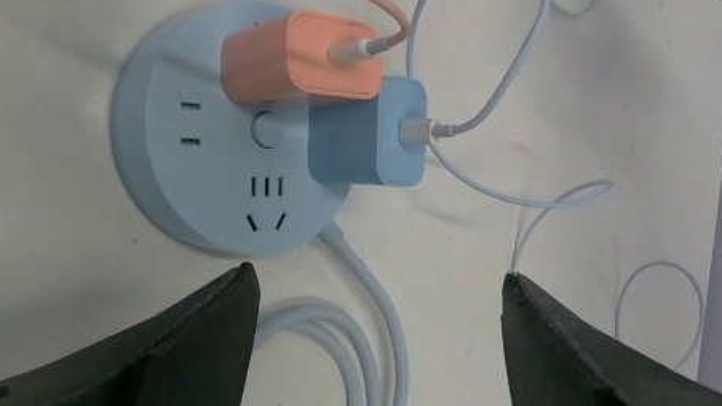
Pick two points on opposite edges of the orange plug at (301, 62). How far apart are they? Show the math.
Physical size ≈ 2.8 cm
Edges: (300, 11), (303, 96)
Size in the image = √((303 - 300)² + (96 - 11)²) = 85 px
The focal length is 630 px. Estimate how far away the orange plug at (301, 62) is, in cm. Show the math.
Distance from the camera = focal length · physical size / size in the image = 630 · 2.8 / 85 = 20.8 cm
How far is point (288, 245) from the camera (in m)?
0.261
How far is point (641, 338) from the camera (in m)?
0.605
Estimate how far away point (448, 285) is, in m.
0.383
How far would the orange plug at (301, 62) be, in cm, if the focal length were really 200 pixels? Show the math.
Distance from the camera = focal length · physical size / size in the image = 200 · 2.8 / 85 = 6.6 cm
